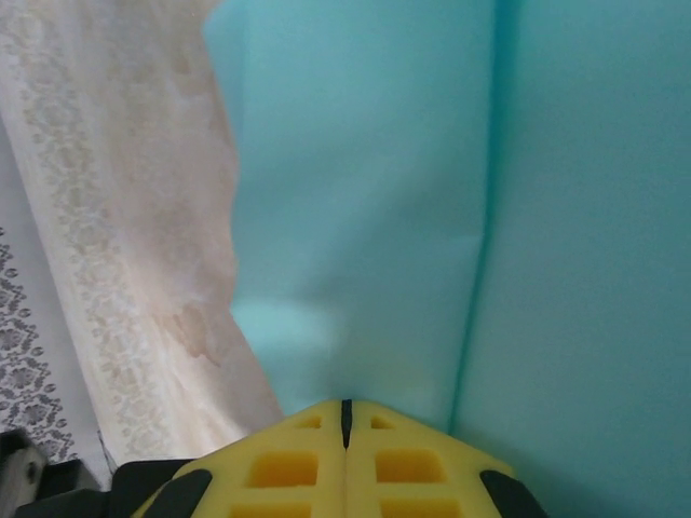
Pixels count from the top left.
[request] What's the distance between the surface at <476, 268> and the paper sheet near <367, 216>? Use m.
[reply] 0.023 meters or so.
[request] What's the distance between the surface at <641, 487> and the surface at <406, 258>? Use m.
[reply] 0.049 meters or so.
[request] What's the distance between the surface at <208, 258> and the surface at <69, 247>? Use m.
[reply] 0.325 meters or so.
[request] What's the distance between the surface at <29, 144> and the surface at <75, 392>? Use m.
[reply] 0.399 meters or so.
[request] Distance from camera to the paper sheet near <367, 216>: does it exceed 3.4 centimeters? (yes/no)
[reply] yes
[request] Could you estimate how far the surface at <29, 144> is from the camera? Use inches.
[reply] Roughly 16.6 inches from the viewpoint.
